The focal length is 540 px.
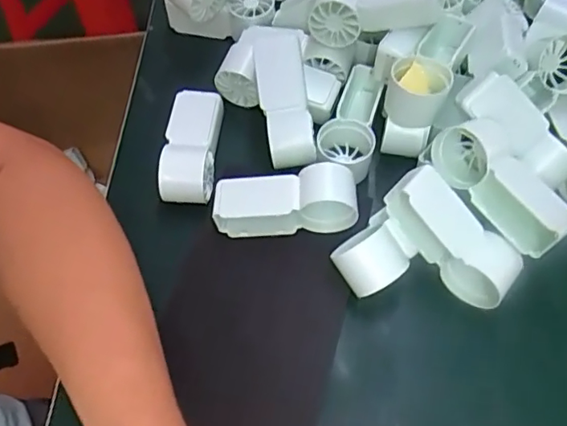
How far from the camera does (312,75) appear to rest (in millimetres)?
426

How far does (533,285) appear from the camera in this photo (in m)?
0.342

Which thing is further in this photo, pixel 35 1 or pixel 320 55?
pixel 35 1

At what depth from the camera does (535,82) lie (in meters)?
0.392

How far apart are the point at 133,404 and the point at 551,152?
300 mm

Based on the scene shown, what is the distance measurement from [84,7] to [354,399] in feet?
3.024

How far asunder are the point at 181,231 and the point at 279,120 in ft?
0.348

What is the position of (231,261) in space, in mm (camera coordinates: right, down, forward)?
(-36, 34, 376)

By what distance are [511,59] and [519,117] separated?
55mm

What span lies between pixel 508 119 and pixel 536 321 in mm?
129

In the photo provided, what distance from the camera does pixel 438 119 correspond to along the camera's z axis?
1.215ft

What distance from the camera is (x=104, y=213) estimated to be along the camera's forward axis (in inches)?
13.10

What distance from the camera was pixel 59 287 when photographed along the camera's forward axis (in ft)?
1.006

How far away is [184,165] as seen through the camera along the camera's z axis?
370 millimetres

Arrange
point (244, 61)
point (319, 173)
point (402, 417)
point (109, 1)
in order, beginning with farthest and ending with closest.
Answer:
1. point (109, 1)
2. point (244, 61)
3. point (319, 173)
4. point (402, 417)

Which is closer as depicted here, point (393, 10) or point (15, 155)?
point (15, 155)

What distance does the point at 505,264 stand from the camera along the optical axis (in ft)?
1.069

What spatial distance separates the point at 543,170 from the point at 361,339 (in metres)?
0.164

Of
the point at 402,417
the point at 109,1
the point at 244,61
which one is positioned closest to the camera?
the point at 402,417

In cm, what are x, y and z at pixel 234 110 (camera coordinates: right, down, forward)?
(-4.0, -8.4, 44.1)

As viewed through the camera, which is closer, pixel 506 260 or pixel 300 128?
pixel 506 260

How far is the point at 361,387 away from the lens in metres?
0.326

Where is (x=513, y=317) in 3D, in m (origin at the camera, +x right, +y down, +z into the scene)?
(0.145, 0.066, 0.339)
